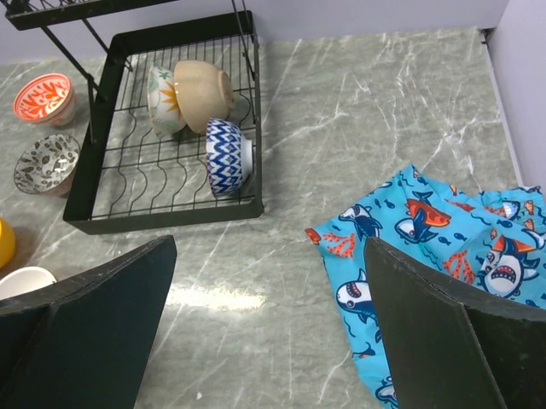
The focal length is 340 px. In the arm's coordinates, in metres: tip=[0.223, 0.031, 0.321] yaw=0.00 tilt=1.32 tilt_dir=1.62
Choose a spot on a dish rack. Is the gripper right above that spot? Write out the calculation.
Dish rack: at (163, 217)
Where the gripper would land: (319, 321)
Offset right in the image ≈ -0.207 m
Offset up in the image ≈ 0.134 m
Image right, in the arm's axes = (cos(yaw), sin(yaw)) = (cos(0.00), sin(0.00)) = (1.000, 0.000)
Image up, in the arm's axes = (-sin(yaw), cos(yaw)) = (0.000, 1.000)
Move = offset right · image right + offset up · image up = -0.207 · (1.000, 0.000) + 0.134 · (0.000, 1.000) = (-0.207, 0.134) m
New position = tip + move = (0.223, 0.031) + (-0.207, 0.134) = (0.016, 0.165) m
Distance to move = √((-0.207)² + 0.134²) = 0.247 m
Lined up (within 0.02 m)? 0.247 ≥ 0.02, so no
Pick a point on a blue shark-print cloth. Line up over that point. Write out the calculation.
Blue shark-print cloth: at (444, 247)
Where the gripper would land: (319, 321)
Offset right in the image ≈ 0.156 m
Offset up in the image ≈ 0.078 m
Image right, in the arm's axes = (cos(yaw), sin(yaw)) = (cos(0.00), sin(0.00)) = (1.000, 0.000)
Image up, in the arm's axes = (-sin(yaw), cos(yaw)) = (0.000, 1.000)
Move = offset right · image right + offset up · image up = 0.156 · (1.000, 0.000) + 0.078 · (0.000, 1.000) = (0.156, 0.078) m
New position = tip + move = (0.223, 0.031) + (0.156, 0.078) = (0.379, 0.109) m
Distance to move = √(0.156² + 0.078²) = 0.174 m
Already lined up (within 0.02 m)? 0.174 ≥ 0.02, so no
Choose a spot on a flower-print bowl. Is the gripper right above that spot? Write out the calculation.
Flower-print bowl: at (161, 100)
Where the gripper would land: (319, 321)
Offset right in the image ≈ -0.216 m
Offset up in the image ≈ 0.307 m
Image right, in the arm's axes = (cos(yaw), sin(yaw)) = (cos(0.00), sin(0.00)) = (1.000, 0.000)
Image up, in the arm's axes = (-sin(yaw), cos(yaw)) = (0.000, 1.000)
Move = offset right · image right + offset up · image up = -0.216 · (1.000, 0.000) + 0.307 · (0.000, 1.000) = (-0.216, 0.307) m
New position = tip + move = (0.223, 0.031) + (-0.216, 0.307) = (0.007, 0.338) m
Distance to move = √((-0.216)² + 0.307²) = 0.375 m
Lined up (within 0.02 m)? 0.375 ≥ 0.02, so no
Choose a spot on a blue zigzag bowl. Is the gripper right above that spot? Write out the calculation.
Blue zigzag bowl: at (227, 155)
Where the gripper would land: (319, 321)
Offset right in the image ≈ -0.103 m
Offset up in the image ≈ 0.197 m
Image right, in the arm's axes = (cos(yaw), sin(yaw)) = (cos(0.00), sin(0.00)) = (1.000, 0.000)
Image up, in the arm's axes = (-sin(yaw), cos(yaw)) = (0.000, 1.000)
Move = offset right · image right + offset up · image up = -0.103 · (1.000, 0.000) + 0.197 · (0.000, 1.000) = (-0.103, 0.197) m
New position = tip + move = (0.223, 0.031) + (-0.103, 0.197) = (0.120, 0.228) m
Distance to move = √((-0.103)² + 0.197²) = 0.222 m
Lined up (within 0.02 m)? 0.222 ≥ 0.02, so no
